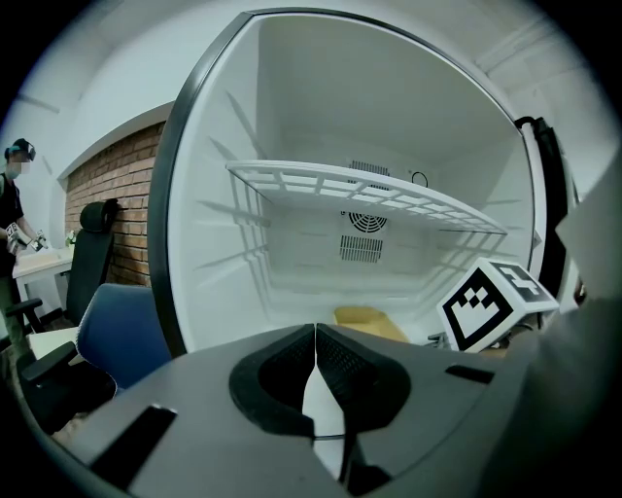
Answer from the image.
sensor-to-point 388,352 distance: 6 centimetres
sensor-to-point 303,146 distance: 26 centimetres
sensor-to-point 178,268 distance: 7 centimetres
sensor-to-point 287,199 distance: 21 centimetres
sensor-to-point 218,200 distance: 9 centimetres
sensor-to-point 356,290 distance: 30 centimetres
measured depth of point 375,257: 29 centimetres
